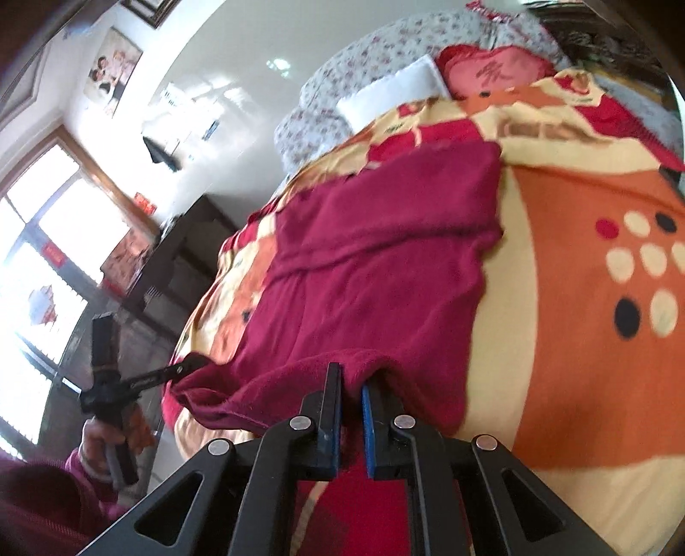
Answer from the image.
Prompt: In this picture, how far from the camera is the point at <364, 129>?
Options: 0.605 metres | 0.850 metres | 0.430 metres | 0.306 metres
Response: 0.605 metres

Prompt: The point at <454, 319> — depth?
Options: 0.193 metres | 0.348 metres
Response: 0.193 metres

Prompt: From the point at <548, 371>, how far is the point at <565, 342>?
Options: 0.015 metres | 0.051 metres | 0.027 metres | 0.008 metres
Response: 0.027 metres

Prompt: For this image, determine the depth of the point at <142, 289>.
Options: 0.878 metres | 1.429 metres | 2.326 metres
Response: 1.429 metres

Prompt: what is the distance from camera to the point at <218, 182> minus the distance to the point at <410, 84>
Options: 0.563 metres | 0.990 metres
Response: 0.990 metres

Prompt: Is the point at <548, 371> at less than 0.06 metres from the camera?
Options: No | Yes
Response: No

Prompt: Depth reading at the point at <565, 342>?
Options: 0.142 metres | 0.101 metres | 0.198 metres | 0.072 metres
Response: 0.142 metres

